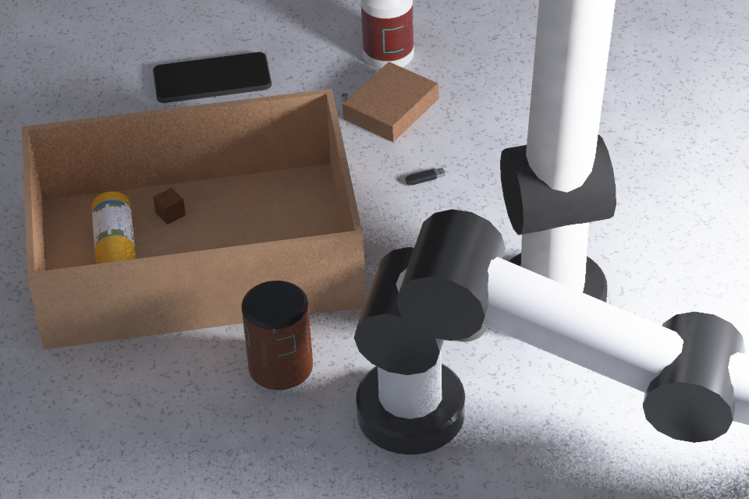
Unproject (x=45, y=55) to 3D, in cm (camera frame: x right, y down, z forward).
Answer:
(-44.6, -26.3, 265.9)

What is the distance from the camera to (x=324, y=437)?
217.2cm

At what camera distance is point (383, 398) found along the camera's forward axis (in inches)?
84.34

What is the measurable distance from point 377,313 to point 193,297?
0.319 metres

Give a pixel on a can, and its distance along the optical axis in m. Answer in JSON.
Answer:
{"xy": [277, 334], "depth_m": 2.152}

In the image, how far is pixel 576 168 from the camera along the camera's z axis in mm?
2096

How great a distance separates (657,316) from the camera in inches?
89.98

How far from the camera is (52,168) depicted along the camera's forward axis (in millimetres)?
2419

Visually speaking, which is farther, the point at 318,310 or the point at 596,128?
the point at 318,310

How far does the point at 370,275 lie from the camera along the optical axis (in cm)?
234.6

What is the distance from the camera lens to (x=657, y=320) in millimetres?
2281

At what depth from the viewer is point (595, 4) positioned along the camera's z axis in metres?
1.903

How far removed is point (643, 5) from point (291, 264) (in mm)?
740

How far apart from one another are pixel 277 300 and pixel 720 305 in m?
0.528

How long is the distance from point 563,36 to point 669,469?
0.505 meters

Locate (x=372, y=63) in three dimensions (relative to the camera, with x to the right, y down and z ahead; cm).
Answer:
(-0.3, -24.9, 261.8)

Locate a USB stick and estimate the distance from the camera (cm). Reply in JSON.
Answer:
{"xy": [424, 176], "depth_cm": 245.4}

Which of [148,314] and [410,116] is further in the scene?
[410,116]

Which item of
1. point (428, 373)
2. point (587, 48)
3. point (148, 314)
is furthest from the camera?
point (148, 314)
